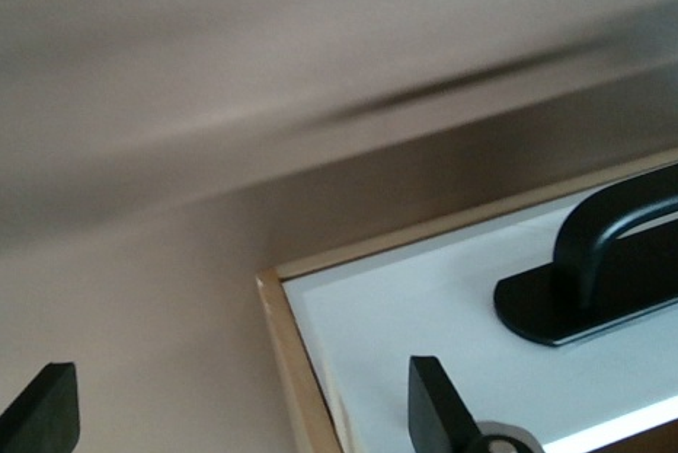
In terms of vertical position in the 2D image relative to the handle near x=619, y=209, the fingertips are further down.
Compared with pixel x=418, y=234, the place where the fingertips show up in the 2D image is lower.
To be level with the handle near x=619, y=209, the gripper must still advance 0.055 m.
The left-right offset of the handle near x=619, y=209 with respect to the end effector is 0.140 m to the right.
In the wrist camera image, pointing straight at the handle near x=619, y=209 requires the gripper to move up.
